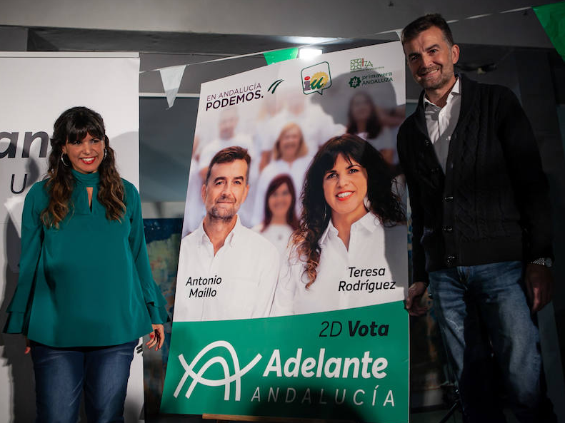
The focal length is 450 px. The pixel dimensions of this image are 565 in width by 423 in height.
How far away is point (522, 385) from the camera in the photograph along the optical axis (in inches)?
65.0

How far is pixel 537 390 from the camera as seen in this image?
1643 mm

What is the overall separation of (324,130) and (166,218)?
6.30 feet

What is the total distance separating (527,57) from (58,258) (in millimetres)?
3297

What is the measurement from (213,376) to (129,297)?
574 millimetres

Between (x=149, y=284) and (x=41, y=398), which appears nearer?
(x=41, y=398)

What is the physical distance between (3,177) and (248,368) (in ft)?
5.79

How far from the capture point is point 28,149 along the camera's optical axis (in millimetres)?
2619

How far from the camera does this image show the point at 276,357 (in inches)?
80.6

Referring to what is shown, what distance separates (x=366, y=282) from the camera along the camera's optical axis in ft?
6.50

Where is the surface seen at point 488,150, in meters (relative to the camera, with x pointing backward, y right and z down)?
(-1.85, 0.84, -0.25)

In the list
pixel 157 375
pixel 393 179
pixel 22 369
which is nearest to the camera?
pixel 393 179

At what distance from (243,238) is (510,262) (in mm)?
1209

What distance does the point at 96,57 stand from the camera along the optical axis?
8.95 ft

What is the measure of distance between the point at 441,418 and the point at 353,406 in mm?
1793

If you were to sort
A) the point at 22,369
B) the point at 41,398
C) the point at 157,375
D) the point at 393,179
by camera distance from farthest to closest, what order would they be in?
1. the point at 157,375
2. the point at 22,369
3. the point at 393,179
4. the point at 41,398

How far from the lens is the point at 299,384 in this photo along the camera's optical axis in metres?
1.98

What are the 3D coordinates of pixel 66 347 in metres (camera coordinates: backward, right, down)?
(-1.74, -0.82, 0.52)

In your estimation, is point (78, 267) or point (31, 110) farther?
point (31, 110)

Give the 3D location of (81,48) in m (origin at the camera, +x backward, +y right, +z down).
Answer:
(-3.29, -1.45, -1.18)

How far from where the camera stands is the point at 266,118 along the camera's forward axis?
7.87 feet

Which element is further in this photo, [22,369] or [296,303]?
[22,369]

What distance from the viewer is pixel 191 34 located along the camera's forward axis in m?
3.11
